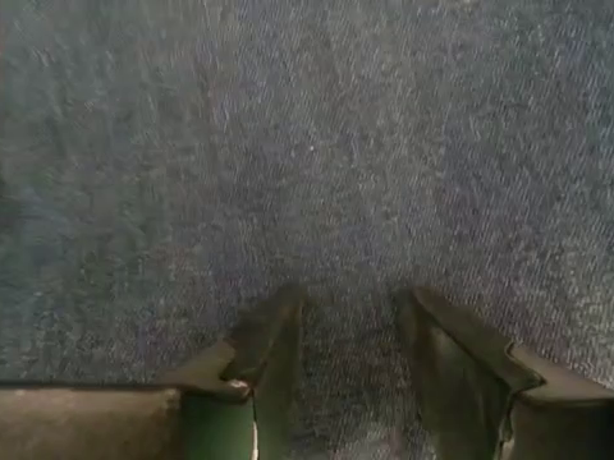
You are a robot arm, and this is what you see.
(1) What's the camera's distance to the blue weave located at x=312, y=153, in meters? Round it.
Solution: 0.12
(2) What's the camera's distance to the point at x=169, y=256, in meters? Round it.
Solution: 0.12
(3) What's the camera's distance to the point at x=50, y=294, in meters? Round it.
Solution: 0.12
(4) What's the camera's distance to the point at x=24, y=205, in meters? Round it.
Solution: 0.12
